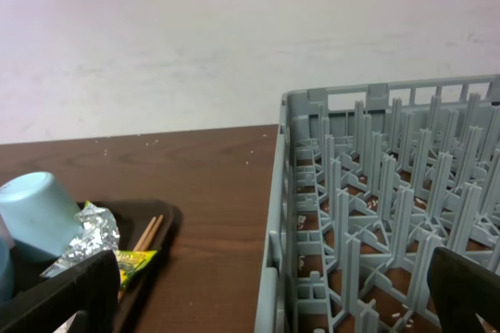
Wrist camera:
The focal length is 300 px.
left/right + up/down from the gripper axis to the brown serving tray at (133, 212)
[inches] 7.5 to the left, 5.9 down
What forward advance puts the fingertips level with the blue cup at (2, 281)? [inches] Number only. 5.0
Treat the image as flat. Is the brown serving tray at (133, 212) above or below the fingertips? above
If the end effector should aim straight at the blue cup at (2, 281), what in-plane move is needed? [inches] 9.7 to the left, 5.3 down
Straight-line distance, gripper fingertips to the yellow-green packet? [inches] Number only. 10.0
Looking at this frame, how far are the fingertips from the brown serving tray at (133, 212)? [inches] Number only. 14.1
